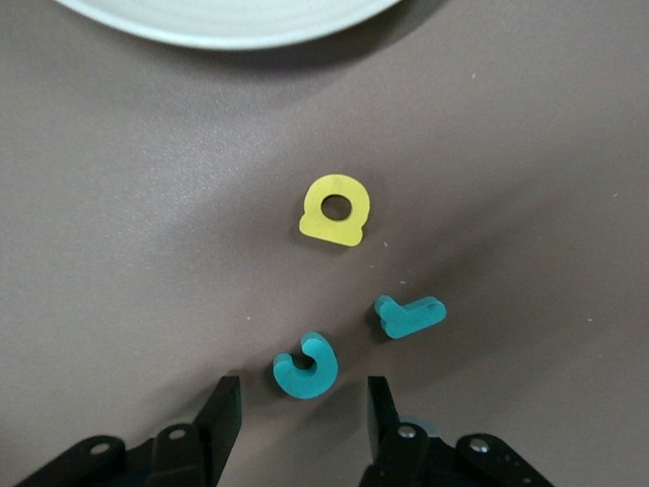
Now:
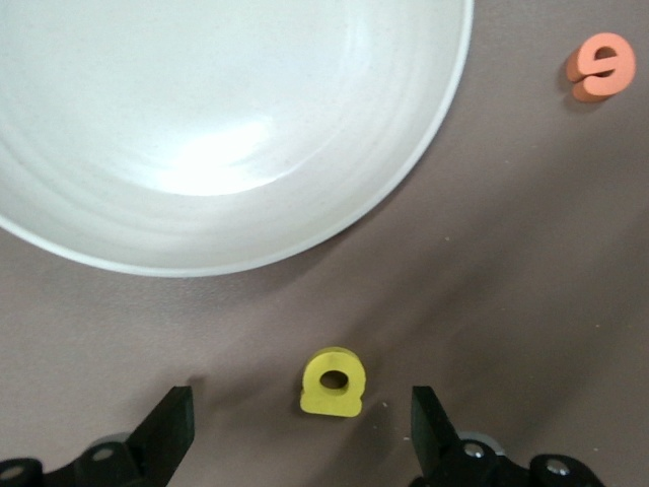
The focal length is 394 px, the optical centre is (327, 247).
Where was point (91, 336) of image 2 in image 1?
[86, 130]
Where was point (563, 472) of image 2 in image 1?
on the gripper
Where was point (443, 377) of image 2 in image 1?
[449, 225]
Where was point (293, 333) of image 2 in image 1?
[299, 156]
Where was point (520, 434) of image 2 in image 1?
[518, 295]
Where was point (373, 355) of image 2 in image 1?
[380, 191]
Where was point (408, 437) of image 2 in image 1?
[405, 282]
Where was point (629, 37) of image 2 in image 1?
out of view
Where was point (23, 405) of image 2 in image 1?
[11, 194]
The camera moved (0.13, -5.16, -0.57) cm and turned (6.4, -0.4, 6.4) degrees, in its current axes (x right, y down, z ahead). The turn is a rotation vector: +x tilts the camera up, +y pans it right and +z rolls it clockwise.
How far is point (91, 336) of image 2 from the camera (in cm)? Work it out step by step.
In image 1: (86, 130)
Lens distortion: small
Corrected for the turn = (86, 130) rotated by (-6.4, 0.4, -6.4) degrees = (86, 203)
Disparity in y = 203 − 336 = -133 px
Pixels from centre = 203 − 247 = -44 px
Depth = (focal length × move down − pixels from centre × move ahead) ÷ disparity = (394 × (-5.16) − (-44) × (-0.57)) ÷ (-133) = (-2033.04 − 25.08) ÷ (-133) = -2058.12 ÷ (-133) = 15.5 cm
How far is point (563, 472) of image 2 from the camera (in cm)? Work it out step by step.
In image 1: it moves with the camera, so can't triangulate
Depth by eye ≈ 9.4 cm
